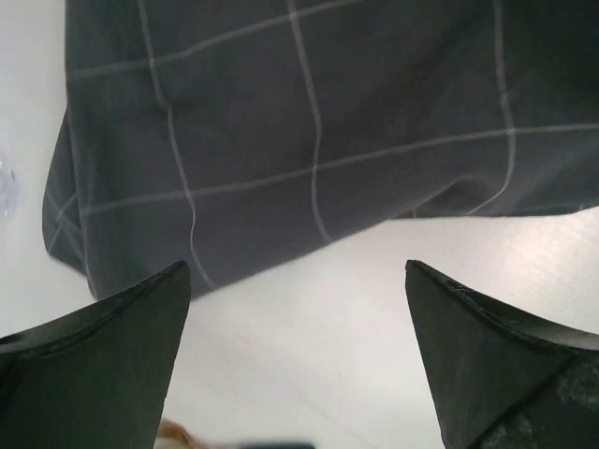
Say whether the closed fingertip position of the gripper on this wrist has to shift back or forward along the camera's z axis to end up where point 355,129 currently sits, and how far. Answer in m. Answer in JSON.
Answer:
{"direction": "forward", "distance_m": 0.063}

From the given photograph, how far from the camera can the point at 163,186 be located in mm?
267

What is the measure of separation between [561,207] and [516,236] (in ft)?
0.092

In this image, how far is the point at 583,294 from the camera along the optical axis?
216mm

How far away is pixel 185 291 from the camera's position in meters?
0.143

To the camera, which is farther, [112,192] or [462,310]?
[112,192]

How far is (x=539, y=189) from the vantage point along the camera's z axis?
0.635 ft

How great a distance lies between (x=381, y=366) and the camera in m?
0.275

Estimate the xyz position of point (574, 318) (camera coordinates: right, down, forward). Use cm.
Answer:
(16.8, 5.8, 22.2)

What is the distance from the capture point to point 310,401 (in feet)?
1.010

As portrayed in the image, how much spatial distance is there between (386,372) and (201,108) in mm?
234

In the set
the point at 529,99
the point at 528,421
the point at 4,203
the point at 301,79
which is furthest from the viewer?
the point at 4,203

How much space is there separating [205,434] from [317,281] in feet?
0.735

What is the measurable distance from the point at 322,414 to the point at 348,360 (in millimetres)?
66

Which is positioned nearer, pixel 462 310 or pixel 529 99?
pixel 462 310

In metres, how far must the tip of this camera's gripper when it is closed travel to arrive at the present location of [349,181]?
0.091

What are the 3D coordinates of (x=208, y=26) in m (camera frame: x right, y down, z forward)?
(-0.060, -0.126, 0.229)

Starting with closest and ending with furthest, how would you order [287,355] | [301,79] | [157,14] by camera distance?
1. [301,79]
2. [157,14]
3. [287,355]

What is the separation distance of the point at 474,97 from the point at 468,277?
0.370ft

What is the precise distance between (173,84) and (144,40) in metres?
0.034

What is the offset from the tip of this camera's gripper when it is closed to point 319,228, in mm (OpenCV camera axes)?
(14, -16, 91)

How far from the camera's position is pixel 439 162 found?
196 mm

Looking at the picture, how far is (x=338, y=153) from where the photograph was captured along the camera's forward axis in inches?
8.65

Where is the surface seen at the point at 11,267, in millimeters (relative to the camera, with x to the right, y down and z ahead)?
(-298, 44, 369)

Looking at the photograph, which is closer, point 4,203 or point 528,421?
point 528,421

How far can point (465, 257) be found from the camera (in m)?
0.229

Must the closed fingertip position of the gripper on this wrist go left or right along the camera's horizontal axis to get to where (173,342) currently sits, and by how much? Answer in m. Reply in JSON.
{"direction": "left", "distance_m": 0.044}
